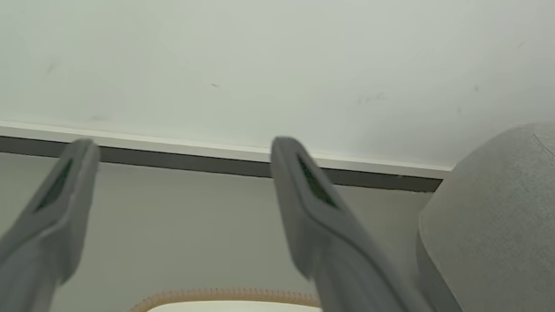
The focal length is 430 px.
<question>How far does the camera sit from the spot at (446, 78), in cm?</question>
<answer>86 centimetres.</answer>
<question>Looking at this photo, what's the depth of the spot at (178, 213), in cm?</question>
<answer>76 centimetres.</answer>
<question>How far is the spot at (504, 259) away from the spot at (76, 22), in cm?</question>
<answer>67 centimetres.</answer>
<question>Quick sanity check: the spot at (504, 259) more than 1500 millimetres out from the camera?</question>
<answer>No.</answer>
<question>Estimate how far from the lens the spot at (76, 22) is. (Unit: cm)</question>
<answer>61 centimetres.</answer>
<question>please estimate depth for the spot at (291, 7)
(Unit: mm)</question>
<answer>694 millimetres.</answer>
